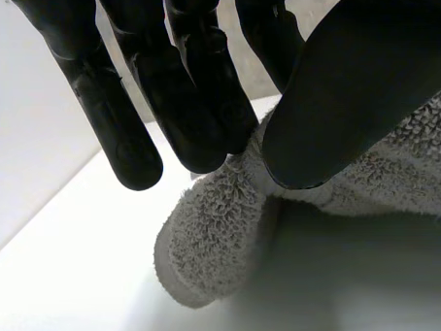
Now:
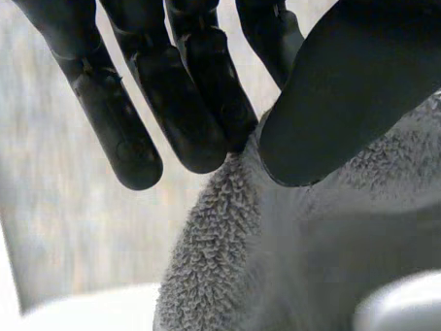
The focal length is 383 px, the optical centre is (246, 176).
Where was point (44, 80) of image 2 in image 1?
out of view
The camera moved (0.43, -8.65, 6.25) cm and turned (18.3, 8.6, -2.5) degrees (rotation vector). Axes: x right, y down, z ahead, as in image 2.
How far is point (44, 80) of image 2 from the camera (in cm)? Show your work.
Match in image 1: out of view, so can't triangulate
Depth by eye ≈ 57.5 cm
